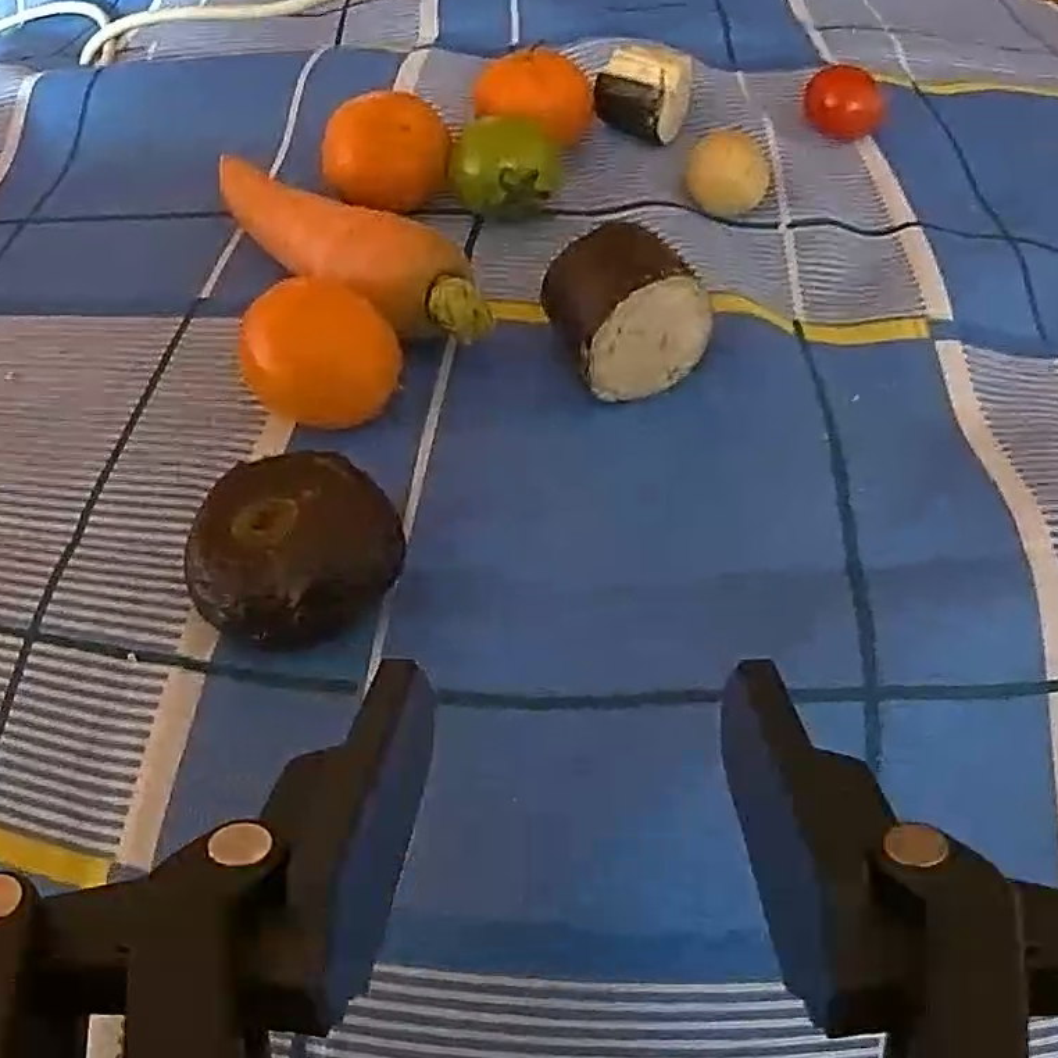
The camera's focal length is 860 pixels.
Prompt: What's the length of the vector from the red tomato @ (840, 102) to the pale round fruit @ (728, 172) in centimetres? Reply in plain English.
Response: Straight-line distance, the red tomato @ (840, 102) to the pale round fruit @ (728, 172): 6.9 centimetres.

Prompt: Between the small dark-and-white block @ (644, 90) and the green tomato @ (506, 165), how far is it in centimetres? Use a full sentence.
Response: The Euclidean distance from the green tomato @ (506, 165) to the small dark-and-white block @ (644, 90) measures 6.1 centimetres.

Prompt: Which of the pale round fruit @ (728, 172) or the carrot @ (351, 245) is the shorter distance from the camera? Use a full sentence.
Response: Comparing how far the pale round fruit @ (728, 172) and the carrot @ (351, 245) are from the camera, the nearer is the carrot.

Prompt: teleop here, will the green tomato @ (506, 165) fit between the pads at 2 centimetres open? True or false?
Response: false

